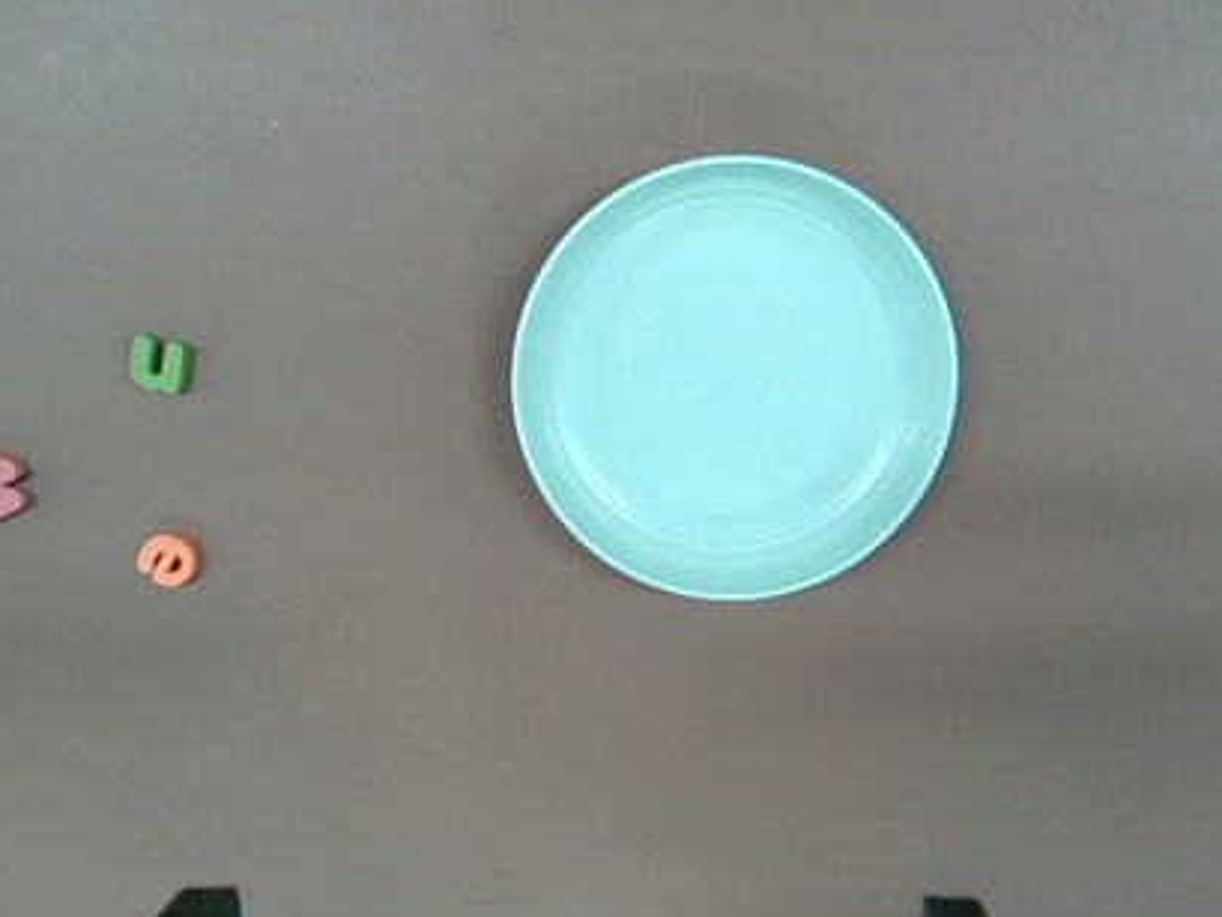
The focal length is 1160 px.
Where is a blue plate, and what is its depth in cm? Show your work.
Location: (736, 350)
Endpoints: (634, 577), (833, 179)
Size in pixels = sqrt((833 - 634)**2 + (577 - 179)**2) = 445 px
True size ~ 19.9 cm
Depth = focal length * true size / size in pixels = 1160 * 19.9 / 445 = 51.9 cm
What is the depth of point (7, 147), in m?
0.505
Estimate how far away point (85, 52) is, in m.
0.496
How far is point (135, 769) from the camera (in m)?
0.582
